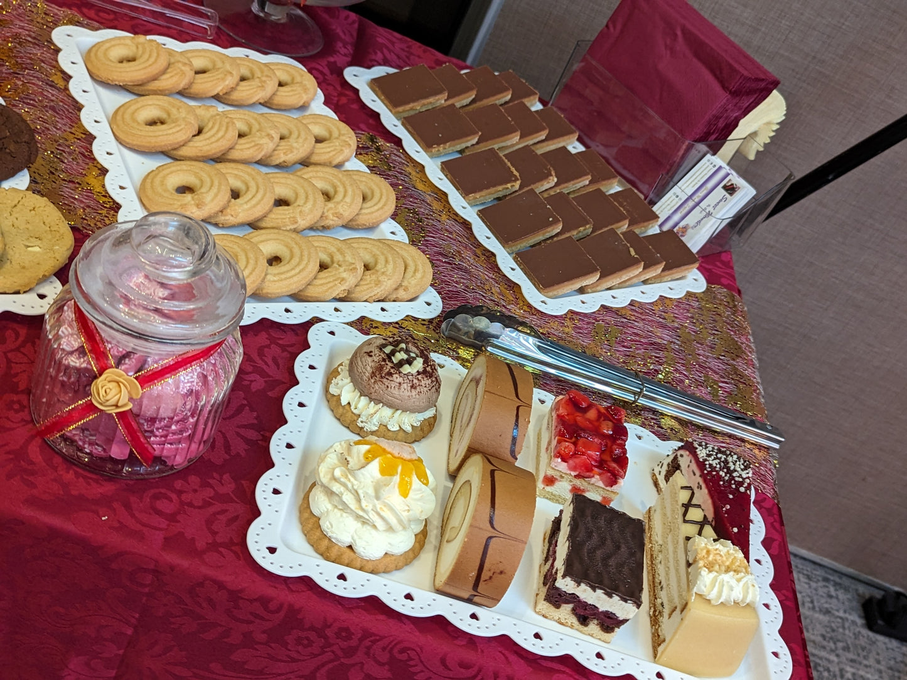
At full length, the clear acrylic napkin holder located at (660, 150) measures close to 0.251 meters.
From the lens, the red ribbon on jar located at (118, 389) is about 0.775 meters away.
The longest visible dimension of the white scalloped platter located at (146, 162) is 0.376 meters.
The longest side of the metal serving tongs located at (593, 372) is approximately 0.296 meters.
